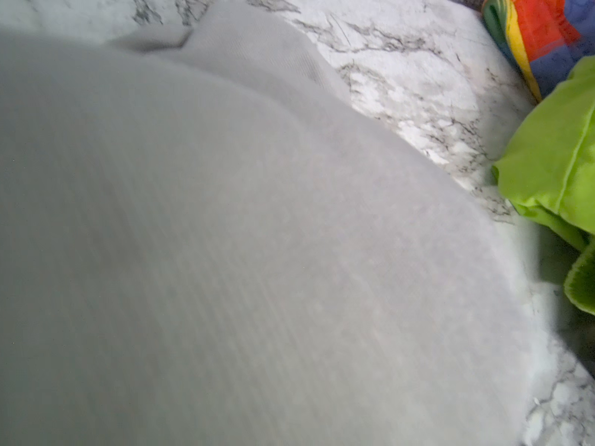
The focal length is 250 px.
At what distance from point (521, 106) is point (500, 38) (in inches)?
2.73

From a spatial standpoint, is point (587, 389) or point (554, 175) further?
point (587, 389)

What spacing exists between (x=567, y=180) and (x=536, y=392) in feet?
0.468

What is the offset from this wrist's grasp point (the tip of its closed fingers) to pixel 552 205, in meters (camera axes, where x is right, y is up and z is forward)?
(0.175, 0.064, 0.076)

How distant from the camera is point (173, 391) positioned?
0.196ft

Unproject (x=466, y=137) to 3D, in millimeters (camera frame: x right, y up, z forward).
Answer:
(146, 69, 215)

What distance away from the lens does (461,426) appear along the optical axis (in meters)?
0.060

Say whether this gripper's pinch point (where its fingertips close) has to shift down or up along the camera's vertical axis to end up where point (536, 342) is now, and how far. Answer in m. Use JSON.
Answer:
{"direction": "down", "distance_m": 0.033}

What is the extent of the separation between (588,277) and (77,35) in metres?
0.367

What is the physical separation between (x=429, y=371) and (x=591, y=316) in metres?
0.252

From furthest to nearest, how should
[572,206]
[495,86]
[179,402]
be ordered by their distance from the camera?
[495,86] → [572,206] → [179,402]

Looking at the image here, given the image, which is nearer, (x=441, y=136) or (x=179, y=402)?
(x=179, y=402)

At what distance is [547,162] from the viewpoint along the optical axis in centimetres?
17.8

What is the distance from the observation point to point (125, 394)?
58 millimetres

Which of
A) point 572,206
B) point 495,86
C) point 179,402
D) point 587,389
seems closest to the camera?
point 179,402

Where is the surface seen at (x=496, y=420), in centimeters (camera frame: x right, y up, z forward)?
(8.0, -7.5, 9.8)

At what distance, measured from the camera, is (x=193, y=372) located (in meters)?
0.062

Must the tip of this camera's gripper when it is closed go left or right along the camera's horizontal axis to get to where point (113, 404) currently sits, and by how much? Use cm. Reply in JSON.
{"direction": "left", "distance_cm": 4.2}

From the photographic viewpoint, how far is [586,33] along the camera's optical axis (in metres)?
0.253

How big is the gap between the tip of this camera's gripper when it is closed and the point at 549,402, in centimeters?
21.7

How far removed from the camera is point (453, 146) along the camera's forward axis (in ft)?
0.676

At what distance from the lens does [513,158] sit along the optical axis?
0.202 m

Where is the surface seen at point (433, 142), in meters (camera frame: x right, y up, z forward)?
(0.108, 0.059, 0.199)

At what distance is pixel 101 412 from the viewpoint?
0.056m

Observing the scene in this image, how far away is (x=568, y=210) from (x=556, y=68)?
0.168 meters

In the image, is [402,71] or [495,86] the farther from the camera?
[495,86]

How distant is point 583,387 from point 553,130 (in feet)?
0.632
